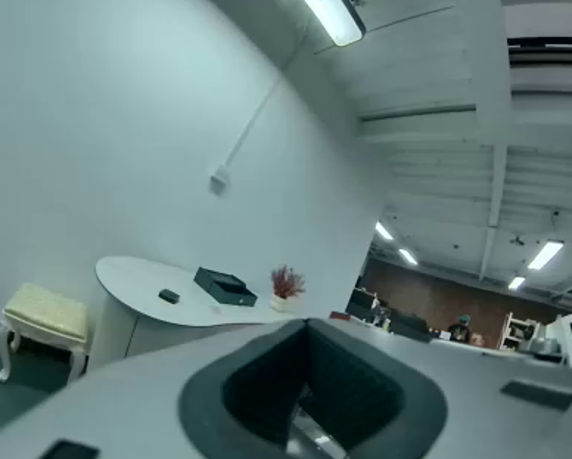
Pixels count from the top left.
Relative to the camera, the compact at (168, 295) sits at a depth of 0.73 m.
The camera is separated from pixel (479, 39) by 0.63 m.
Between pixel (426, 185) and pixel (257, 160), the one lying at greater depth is pixel (426, 185).
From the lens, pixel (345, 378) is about 0.08 m away.
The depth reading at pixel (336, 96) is 1.75 m.
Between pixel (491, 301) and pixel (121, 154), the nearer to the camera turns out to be pixel (121, 154).
